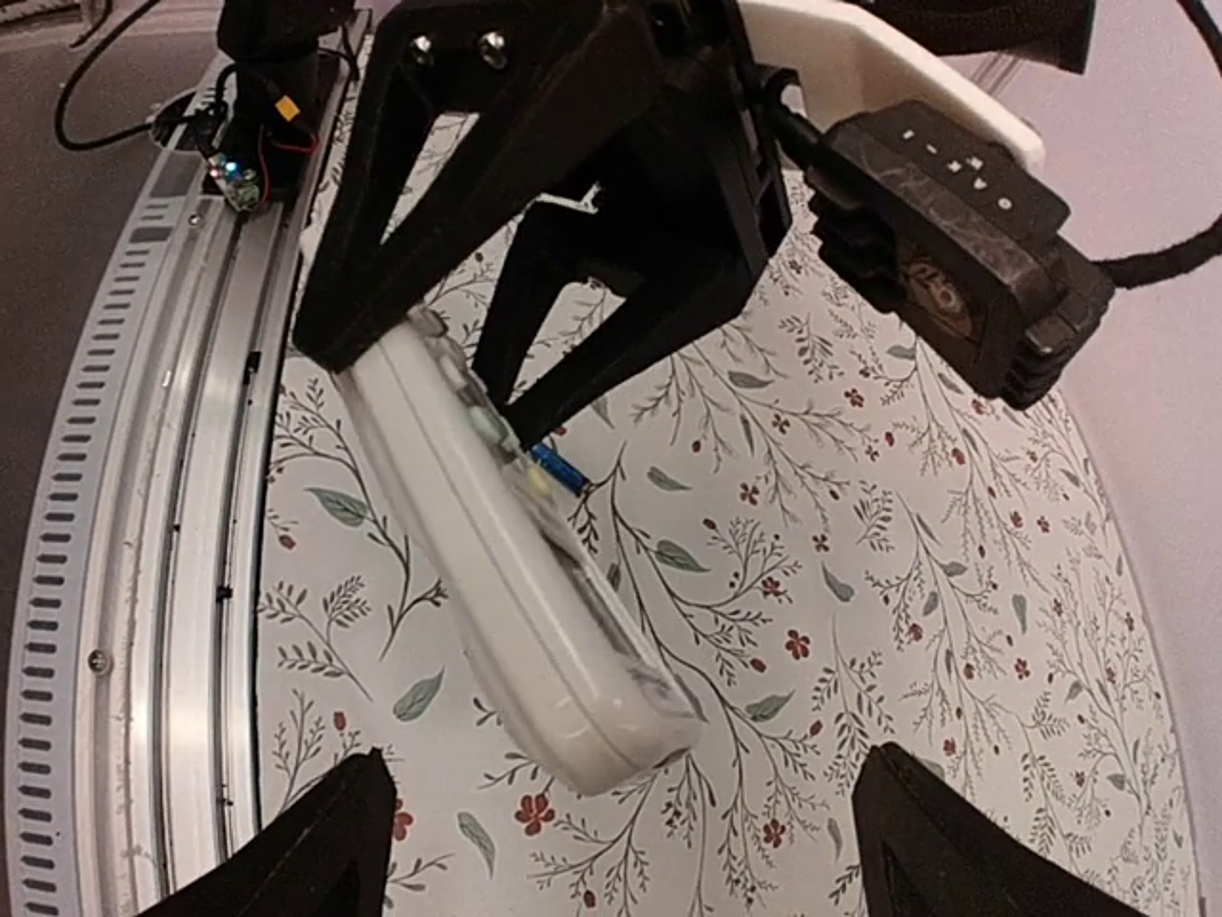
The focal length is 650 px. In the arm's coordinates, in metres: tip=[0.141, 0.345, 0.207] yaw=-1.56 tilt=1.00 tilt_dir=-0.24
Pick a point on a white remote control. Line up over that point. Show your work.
White remote control: pixel (583, 692)
Where the gripper would land: (458, 790)
Gap right in the picture ≈ -0.010 m (as if seen from straight overhead; perspective puts the point's pixel right of the landing spot)
Gap up in the picture ≈ 0.014 m
Picture right, in the arm's axes = (cos(yaw), sin(yaw)) = (cos(-1.56), sin(-1.56)) = (0.011, -1.000)
Picture up, in the arm's axes = (-sin(yaw), cos(yaw)) = (1.000, 0.011)
Move = gap right * picture right + gap up * picture up = -0.010 * (0.011, -1.000) + 0.014 * (1.000, 0.011) = (0.014, 0.010) m
Target = tip + move = (0.141, 0.345) + (0.014, 0.010) = (0.155, 0.355) m
Length of the move = sqrt(0.014^2 + 0.010^2) = 0.017 m
Lined up to begin with (within 0.02 m)? 0.017 < 0.02, so yes
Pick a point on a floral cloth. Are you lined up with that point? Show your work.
Floral cloth: pixel (867, 554)
Where the gripper would land: (458, 790)
Gap right in the picture ≈ 0.241 m
Gap up in the picture ≈ 0.135 m
Picture right, in the arm's axes = (cos(yaw), sin(yaw)) = (cos(-1.56), sin(-1.56)) = (0.011, -1.000)
Picture up, in the arm's axes = (-sin(yaw), cos(yaw)) = (1.000, 0.011)
Move = gap right * picture right + gap up * picture up = 0.241 * (0.011, -1.000) + 0.135 * (1.000, 0.011) = (0.138, -0.240) m
Target = tip + move = (0.141, 0.345) + (0.138, -0.240) = (0.279, 0.105) m
Length of the move = sqrt(0.138^2 + (-0.240)^2) = 0.277 m
Lined up (within 0.02 m)? 0.277 >= 0.02, so no
